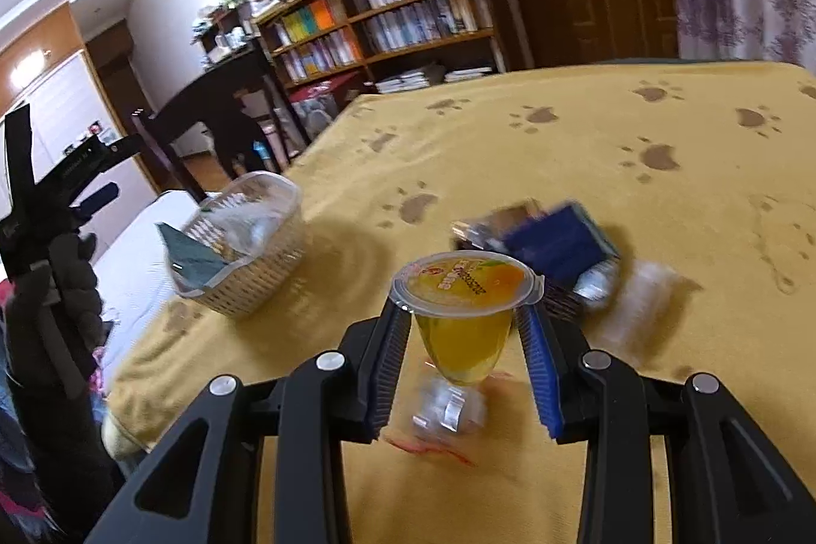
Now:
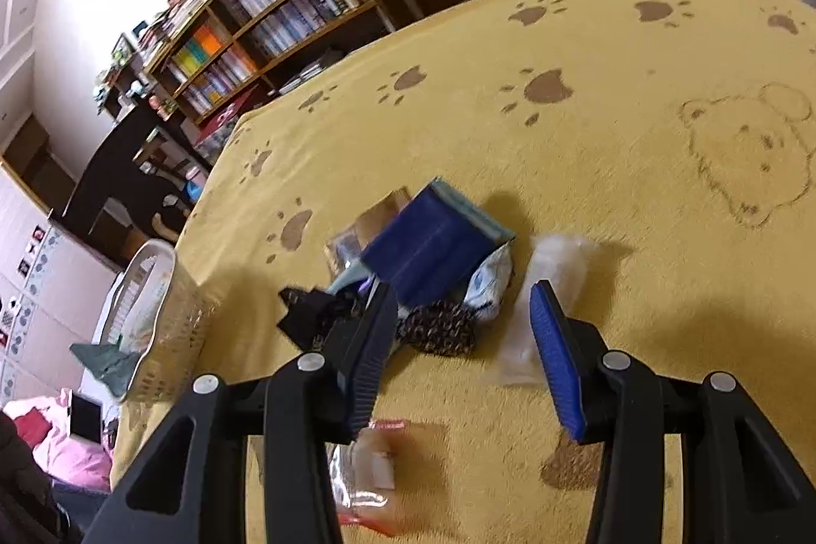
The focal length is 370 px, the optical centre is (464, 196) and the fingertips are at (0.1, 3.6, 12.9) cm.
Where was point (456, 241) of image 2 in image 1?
[576, 247]
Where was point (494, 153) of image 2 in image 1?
[610, 194]
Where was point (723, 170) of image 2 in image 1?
[775, 250]
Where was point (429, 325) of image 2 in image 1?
[552, 299]
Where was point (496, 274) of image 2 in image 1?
[607, 278]
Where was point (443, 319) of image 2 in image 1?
[562, 298]
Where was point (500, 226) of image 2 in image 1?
[614, 246]
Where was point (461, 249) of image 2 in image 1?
[580, 253]
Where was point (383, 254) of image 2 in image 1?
[519, 242]
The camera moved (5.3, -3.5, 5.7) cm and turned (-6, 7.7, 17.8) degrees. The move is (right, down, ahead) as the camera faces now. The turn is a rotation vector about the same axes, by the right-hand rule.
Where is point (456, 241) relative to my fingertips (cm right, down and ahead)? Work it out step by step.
Match in image 1: (576, 247)
Lens distortion: too large to triangulate
Depth by eye ≈ 19.6 cm
Right of the camera = (x - centre x) · depth / focal length = (456 - 464) · 19.6 / 370 = -0.4 cm
Down from the camera = (y - centre y) · depth / focal length = (241 - 196) · 19.6 / 370 = 2.4 cm
From the fingertips = (right, down, depth) - fingertips = (-0.4, 2.4, 19.6) - (0.1, 3.6, 12.9) = (-0.5, -1.2, 6.7) cm
If I closed now, would that point be between the fingertips? no
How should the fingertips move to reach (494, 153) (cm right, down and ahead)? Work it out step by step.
Match in image 1: (610, 194)
Lens distortion: too large to triangulate
Depth by eye ≈ 25.4 cm
Right of the camera = (x - centre x) · depth / focal length = (494 - 464) · 25.4 / 370 = 2.1 cm
Down from the camera = (y - centre y) · depth / focal length = (153 - 196) · 25.4 / 370 = -3.0 cm
From the fingertips = (right, down, depth) - fingertips = (2.1, -3.0, 25.4) - (0.1, 3.6, 12.9) = (2.0, -6.6, 12.5) cm
If I closed now, would that point be between the fingertips? no
